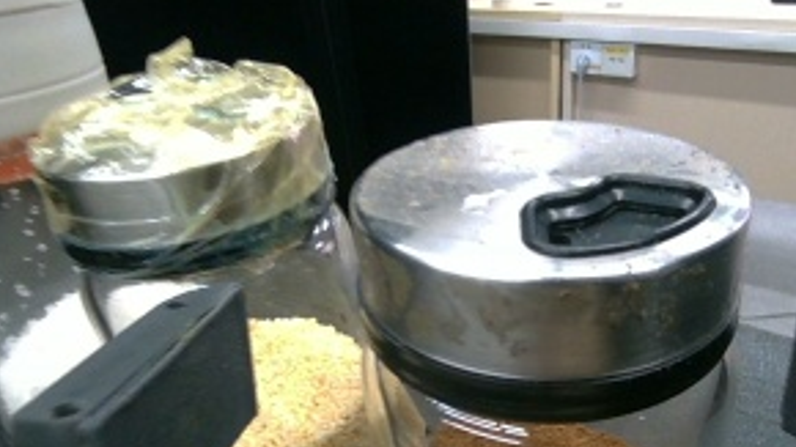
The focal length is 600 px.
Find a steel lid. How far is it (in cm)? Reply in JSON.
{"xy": [569, 272], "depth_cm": 6.3}
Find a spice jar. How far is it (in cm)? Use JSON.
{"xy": [484, 382], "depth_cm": 7.0}
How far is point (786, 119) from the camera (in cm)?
134.5
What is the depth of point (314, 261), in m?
0.124
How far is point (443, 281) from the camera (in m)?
0.066
